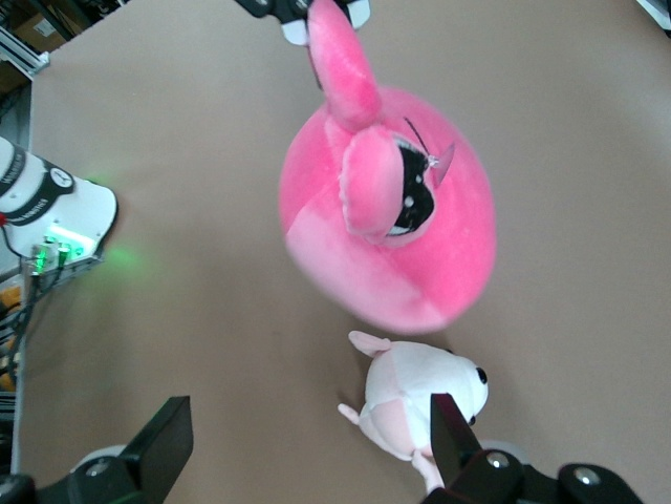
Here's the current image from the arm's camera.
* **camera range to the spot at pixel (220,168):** 75 centimetres
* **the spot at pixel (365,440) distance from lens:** 51 centimetres
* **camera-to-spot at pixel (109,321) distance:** 71 centimetres
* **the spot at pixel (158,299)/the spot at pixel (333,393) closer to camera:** the spot at pixel (333,393)
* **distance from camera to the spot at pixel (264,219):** 68 centimetres
